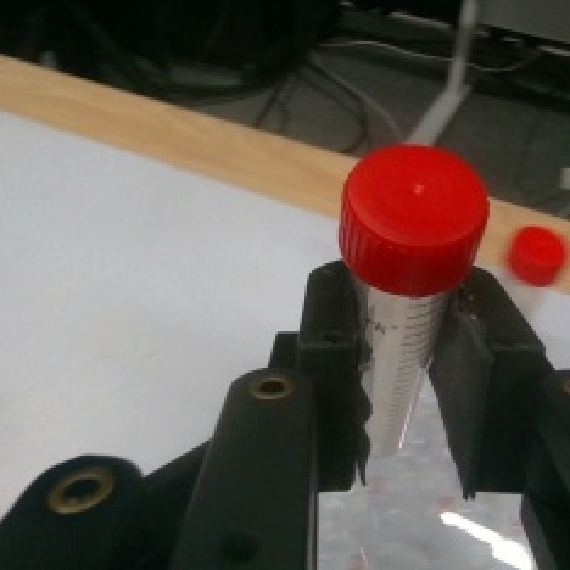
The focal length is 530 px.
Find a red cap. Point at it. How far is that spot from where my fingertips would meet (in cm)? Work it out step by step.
Where the fingertips would meet: pixel (386, 308), depth ~ 11.2 cm
Red cap: pixel (537, 254), depth ~ 17.7 cm
Forward = object depth - fingertip depth = 17.7 - 11.2 = 6.5 cm
Right of the fingertips ~ 5.6 cm
Down from the fingertips ~ -1.4 cm
Straight-line distance = sqrt(forward**2 + right**2 + down**2) = sqrt(6.5**2 + 5.6**2 + (-1.4)**2) = 8.7 cm
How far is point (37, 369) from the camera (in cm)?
28.4
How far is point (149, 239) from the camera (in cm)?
35.2
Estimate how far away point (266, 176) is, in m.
0.43
